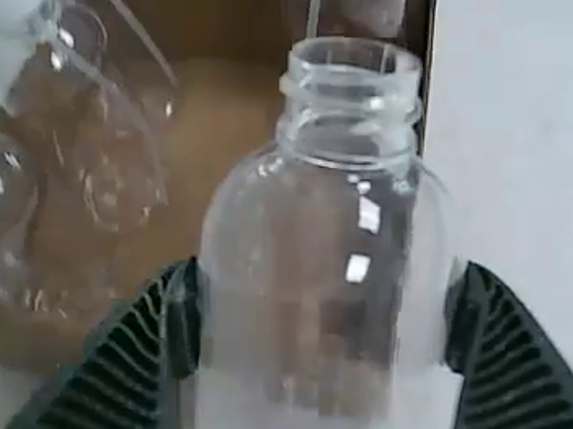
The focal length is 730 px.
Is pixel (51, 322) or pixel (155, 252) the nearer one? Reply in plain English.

For pixel (51, 322) versus pixel (155, 252), closer to the camera is pixel (51, 322).

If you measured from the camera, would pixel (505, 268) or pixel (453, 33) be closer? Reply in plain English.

Of pixel (453, 33) and pixel (505, 268), the one nearer the lens is pixel (505, 268).

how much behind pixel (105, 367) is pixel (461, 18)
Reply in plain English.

Pixel (461, 18) is more remote from the camera than pixel (105, 367) by 25.9 cm.

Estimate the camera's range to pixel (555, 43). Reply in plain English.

The camera sees pixel (555, 43) at a depth of 34.7 cm.

